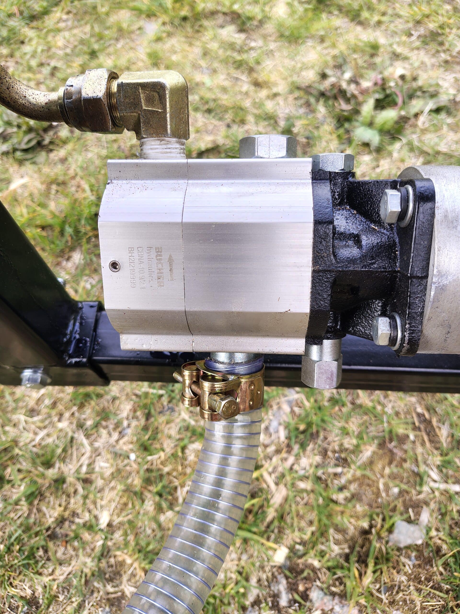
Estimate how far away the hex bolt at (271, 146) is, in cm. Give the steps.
Edge pixels: (239, 146), (297, 146)
Physical size: about 2.7 cm
Size in pixels = 297 - 239 = 58 px
Focal length: about 430 px
Depth = focal length * physical size / size in pixels = 430 * 2.7 / 58 = 20.0 cm
